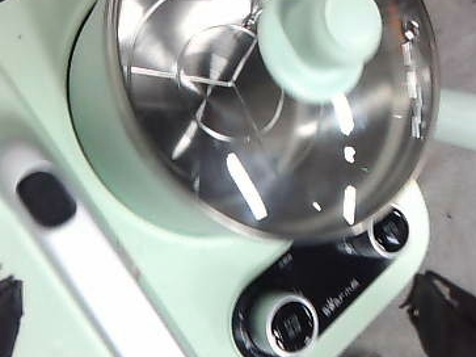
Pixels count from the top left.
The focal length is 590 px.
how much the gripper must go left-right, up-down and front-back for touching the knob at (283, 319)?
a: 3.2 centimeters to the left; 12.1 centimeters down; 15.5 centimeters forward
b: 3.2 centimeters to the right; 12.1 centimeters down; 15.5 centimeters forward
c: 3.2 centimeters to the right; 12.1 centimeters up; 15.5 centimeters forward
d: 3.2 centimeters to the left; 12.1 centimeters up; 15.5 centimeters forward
b
